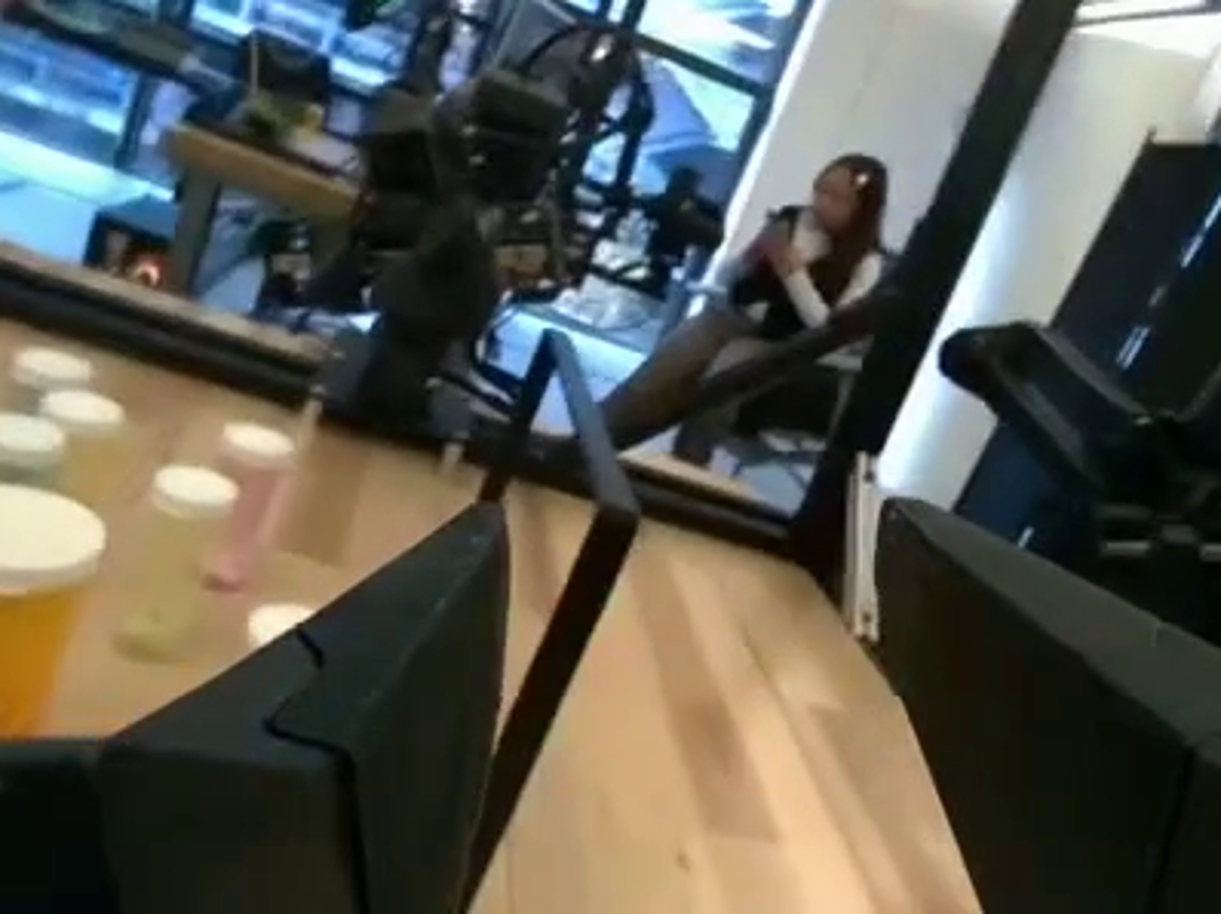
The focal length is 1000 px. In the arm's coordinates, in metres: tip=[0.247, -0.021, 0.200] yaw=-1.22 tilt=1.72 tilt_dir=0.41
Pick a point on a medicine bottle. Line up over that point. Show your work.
Medicine bottle: at (1, 538)
Going straight down, the gripper lands: below the picture
Gap right in the picture ~ -0.135 m
Gap up in the picture ~ 0.135 m
Picture right, in the arm's axes = (cos(yaw), sin(yaw)) = (cos(-1.22), sin(-1.22)) = (0.344, -0.939)
Picture up, in the arm's axes = (-sin(yaw), cos(yaw)) = (0.939, 0.344)
Move = gap right * picture right + gap up * picture up = -0.135 * (0.344, -0.939) + 0.135 * (0.939, 0.344) = (0.080, 0.173) m
New position = tip + move = (0.247, -0.021) + (0.080, 0.173) = (0.327, 0.152) m
Distance to move = sqrt(0.080**2 + 0.173**2) = 0.191 m
Already lined up (within 0.02 m)? 0.191 >= 0.02, so no
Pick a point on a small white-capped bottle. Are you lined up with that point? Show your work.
Small white-capped bottle: at (16, 440)
Going straight down, the gripper lands: below the picture
Gap right in the picture ~ -0.169 m
Gap up in the picture ~ 0.199 m
Picture right, in the arm's axes = (cos(yaw), sin(yaw)) = (cos(-1.22), sin(-1.22)) = (0.344, -0.939)
Picture up, in the arm's axes = (-sin(yaw), cos(yaw)) = (0.939, 0.344)
Move = gap right * picture right + gap up * picture up = -0.169 * (0.344, -0.939) + 0.199 * (0.939, 0.344) = (0.129, 0.227) m
New position = tip + move = (0.247, -0.021) + (0.129, 0.227) = (0.376, 0.206) m
Distance to move = sqrt(0.129**2 + 0.227**2) = 0.261 m
Lined up (within 0.02 m)? 0.261 >= 0.02, so no
